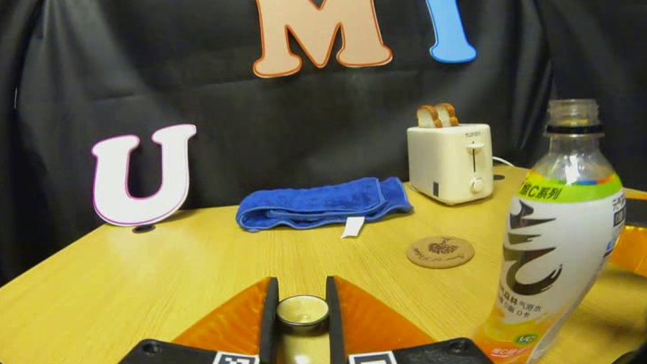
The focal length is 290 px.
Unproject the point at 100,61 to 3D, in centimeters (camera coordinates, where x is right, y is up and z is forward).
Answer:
(-64.1, 37.7, 56.6)

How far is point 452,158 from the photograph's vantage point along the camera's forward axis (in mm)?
483

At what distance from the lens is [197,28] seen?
0.600 m

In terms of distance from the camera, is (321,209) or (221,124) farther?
(221,124)

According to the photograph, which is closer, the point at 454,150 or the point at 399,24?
the point at 454,150

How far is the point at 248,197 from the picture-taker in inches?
24.35

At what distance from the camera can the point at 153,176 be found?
27.03 inches

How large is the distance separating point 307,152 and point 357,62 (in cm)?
29.3

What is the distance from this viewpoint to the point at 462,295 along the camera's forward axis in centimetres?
23.7

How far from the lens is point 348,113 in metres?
0.696

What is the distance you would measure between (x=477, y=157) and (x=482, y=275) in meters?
0.293

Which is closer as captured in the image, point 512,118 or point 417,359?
point 417,359

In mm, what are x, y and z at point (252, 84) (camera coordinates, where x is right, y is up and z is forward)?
(-176, 274, 657)

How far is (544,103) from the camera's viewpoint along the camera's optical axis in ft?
2.269

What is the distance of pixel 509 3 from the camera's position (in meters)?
0.620

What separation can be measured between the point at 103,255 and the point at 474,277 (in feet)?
1.809

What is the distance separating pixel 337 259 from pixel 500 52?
82.9 cm
